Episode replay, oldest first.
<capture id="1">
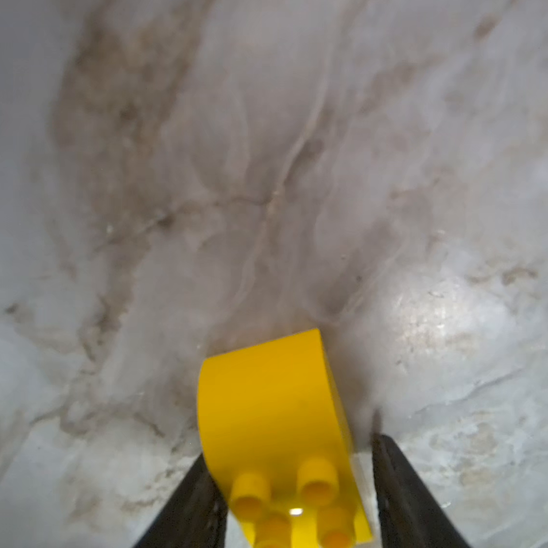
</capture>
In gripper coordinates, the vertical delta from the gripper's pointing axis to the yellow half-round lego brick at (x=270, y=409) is 2.8 centimeters up.
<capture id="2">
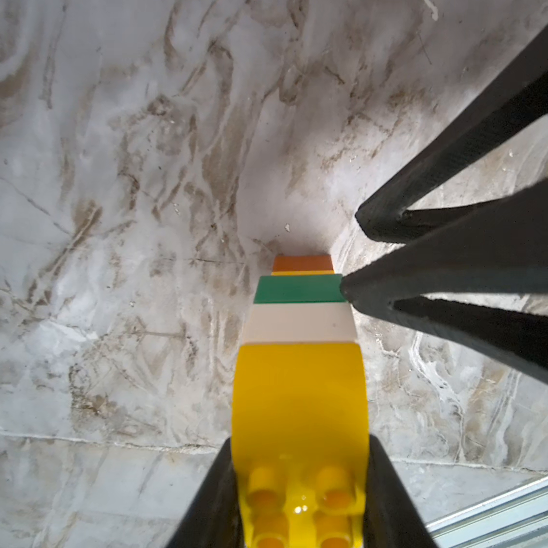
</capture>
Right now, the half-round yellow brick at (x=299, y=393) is 2.7 centimeters from the gripper tips.
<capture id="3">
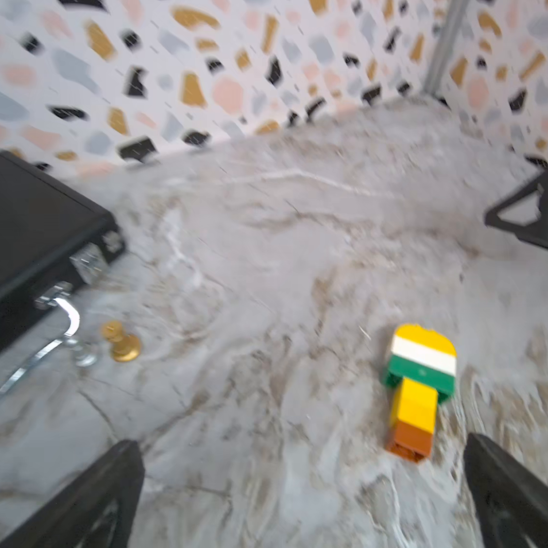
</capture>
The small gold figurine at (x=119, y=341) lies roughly 29.1 centimeters from the fingertips.
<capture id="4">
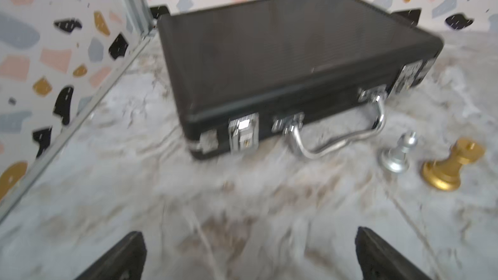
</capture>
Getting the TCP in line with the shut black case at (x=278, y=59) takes 2.9 centimeters right and 4.1 centimeters up.
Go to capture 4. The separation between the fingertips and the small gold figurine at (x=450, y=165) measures 19.0 centimeters.
